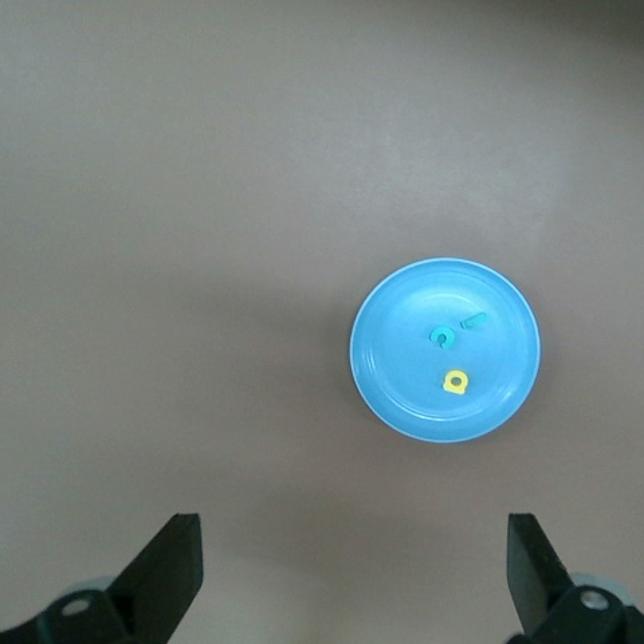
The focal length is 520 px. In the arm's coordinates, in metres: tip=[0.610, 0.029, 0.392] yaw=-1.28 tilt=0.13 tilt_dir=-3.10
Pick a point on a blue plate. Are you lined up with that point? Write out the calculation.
Blue plate: pixel (399, 362)
Where the gripper would land: (391, 306)
Offset right in the image ≈ 0.007 m
Offset up in the image ≈ -0.061 m
Image right, in the arm's axes = (cos(yaw), sin(yaw)) = (cos(-1.28), sin(-1.28)) = (0.287, -0.958)
Image up, in the arm's axes = (-sin(yaw), cos(yaw)) = (0.958, 0.287)
Move = offset right * image right + offset up * image up = 0.007 * (0.287, -0.958) + (-0.061) * (0.958, 0.287) = (-0.056, -0.024) m
New position = tip + move = (0.610, 0.029) + (-0.056, -0.024) = (0.554, 0.005) m
Distance to move = sqrt((-0.056)^2 + (-0.024)^2) = 0.061 m
Lined up (within 0.02 m)? 0.061 >= 0.02, so no
